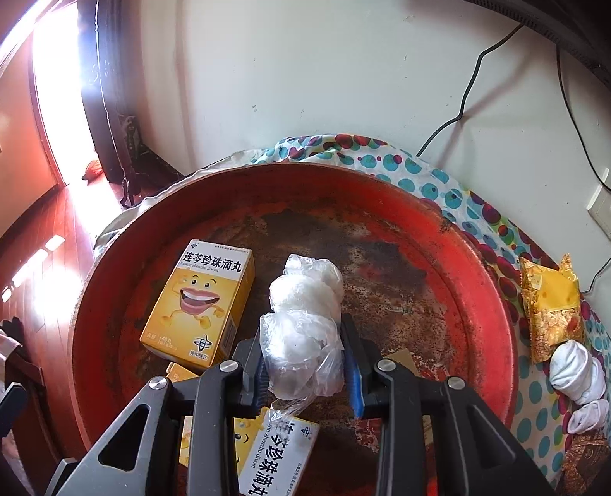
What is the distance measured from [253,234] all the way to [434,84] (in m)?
0.342

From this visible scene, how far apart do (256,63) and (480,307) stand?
0.645m

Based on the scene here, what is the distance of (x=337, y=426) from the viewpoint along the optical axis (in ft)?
0.370

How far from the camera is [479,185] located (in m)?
0.296

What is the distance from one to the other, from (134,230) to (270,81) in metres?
0.488

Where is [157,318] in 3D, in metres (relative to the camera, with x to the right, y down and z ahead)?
(-0.090, 0.041, 0.120)

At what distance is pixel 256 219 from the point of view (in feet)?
0.750

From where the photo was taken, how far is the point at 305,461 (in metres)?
0.077

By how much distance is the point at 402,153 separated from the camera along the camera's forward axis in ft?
0.967

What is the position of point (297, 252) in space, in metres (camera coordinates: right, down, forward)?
(-0.007, 0.003, 0.205)

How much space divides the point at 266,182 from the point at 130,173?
46.08 inches

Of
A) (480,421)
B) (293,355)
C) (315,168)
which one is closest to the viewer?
(480,421)

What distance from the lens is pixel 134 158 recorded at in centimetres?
149.1

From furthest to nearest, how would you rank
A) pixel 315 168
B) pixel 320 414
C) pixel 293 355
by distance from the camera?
pixel 315 168 → pixel 320 414 → pixel 293 355

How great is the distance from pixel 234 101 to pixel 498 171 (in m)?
0.670

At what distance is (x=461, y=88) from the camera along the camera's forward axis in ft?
0.764

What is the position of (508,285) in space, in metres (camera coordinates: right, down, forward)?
(0.231, 0.039, 0.196)

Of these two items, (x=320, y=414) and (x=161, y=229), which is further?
(x=161, y=229)

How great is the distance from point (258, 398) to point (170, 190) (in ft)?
1.854

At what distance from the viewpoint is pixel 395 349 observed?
150mm

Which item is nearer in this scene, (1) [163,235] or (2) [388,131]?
(1) [163,235]

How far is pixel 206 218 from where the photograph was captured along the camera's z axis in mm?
223

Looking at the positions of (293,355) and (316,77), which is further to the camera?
(316,77)
